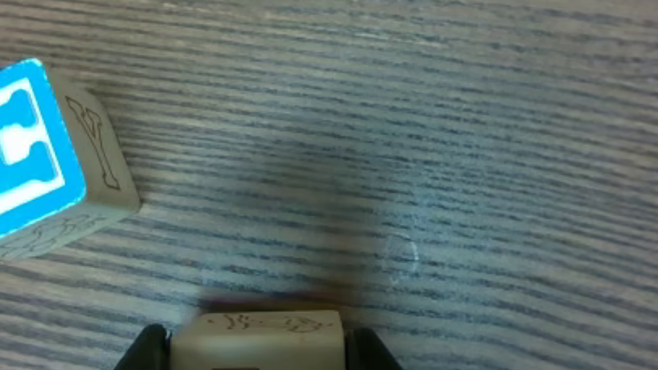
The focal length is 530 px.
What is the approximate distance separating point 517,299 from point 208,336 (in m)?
0.07

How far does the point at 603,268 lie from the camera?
12.1 cm

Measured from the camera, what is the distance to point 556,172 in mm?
123

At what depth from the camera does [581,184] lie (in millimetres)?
123

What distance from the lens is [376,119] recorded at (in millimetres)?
124

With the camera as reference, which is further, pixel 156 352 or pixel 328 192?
pixel 328 192

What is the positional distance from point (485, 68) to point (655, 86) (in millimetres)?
38

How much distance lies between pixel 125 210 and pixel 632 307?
0.367 ft

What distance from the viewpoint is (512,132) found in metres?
0.12

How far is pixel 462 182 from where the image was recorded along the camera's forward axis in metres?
0.12

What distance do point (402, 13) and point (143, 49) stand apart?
0.06 m

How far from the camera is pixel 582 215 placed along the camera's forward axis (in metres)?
0.12

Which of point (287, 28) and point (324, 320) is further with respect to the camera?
point (287, 28)

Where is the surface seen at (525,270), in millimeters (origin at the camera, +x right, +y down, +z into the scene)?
(43, 19, 121)

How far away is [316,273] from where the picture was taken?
4.71 inches

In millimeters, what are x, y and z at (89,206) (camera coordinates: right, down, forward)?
(-46, 4, 96)

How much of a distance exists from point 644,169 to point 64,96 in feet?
0.41

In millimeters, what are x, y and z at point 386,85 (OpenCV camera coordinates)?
(13, -24, 125)

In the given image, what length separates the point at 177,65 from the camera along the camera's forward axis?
12.5cm

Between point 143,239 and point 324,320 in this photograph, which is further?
point 143,239
